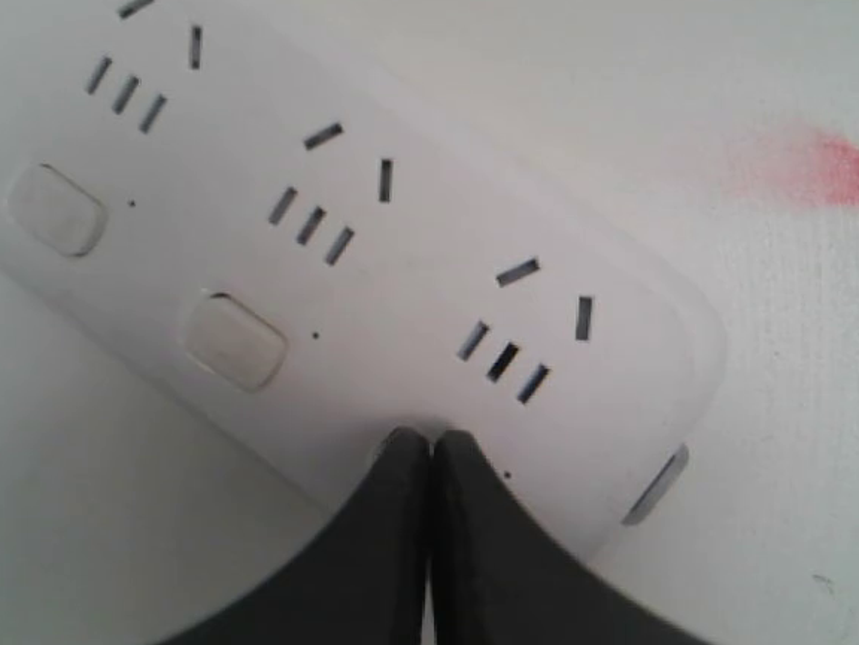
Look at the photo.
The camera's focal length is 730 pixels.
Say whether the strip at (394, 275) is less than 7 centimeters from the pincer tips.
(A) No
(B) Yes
B

